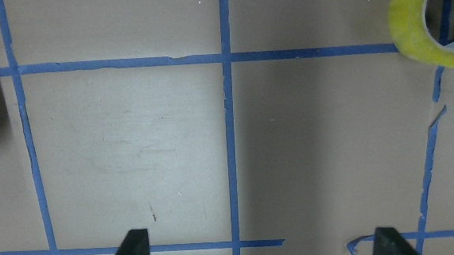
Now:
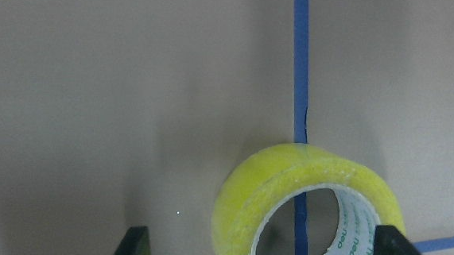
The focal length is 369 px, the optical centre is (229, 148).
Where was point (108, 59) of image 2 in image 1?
out of view
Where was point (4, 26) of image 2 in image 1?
out of view
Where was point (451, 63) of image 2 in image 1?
out of view
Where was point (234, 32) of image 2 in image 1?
out of view
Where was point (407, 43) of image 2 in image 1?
out of view
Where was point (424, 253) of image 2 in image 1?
out of view
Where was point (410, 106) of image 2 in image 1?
out of view
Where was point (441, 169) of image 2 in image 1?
out of view
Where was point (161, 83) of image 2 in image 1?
out of view
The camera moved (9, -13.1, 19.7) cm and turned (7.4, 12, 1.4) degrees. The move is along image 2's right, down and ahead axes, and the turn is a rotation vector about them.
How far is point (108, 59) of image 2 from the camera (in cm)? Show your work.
In image 1: out of view, so can't triangulate
Depth by eye ≈ 21.9 cm
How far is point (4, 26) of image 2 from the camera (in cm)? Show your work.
In image 1: out of view, so can't triangulate
Depth by eye ≈ 20.5 cm
